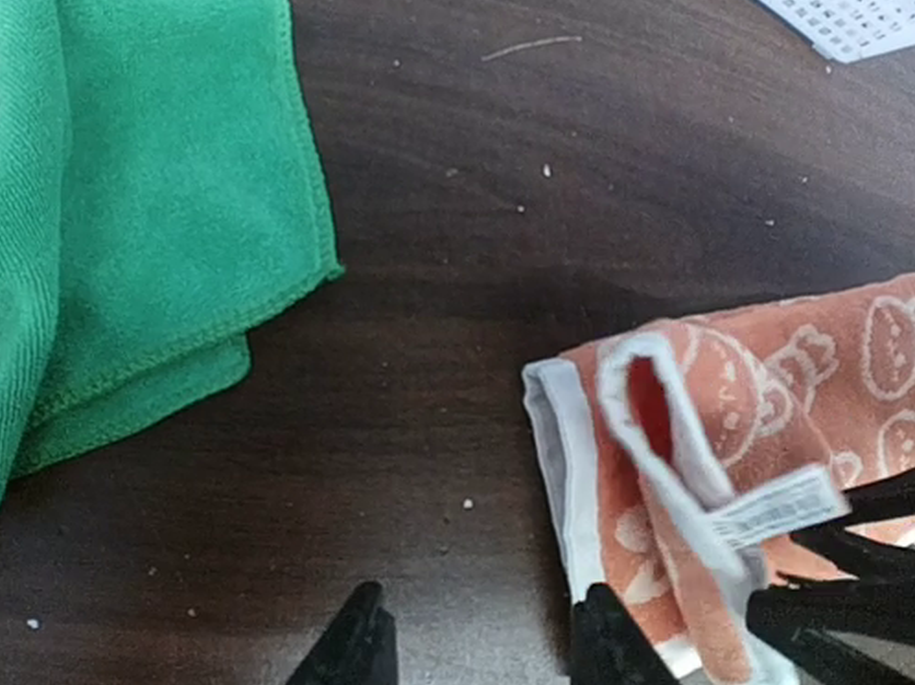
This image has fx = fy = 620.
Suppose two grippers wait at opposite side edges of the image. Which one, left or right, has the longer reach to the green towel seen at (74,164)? right
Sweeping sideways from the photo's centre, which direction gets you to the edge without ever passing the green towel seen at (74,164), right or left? right
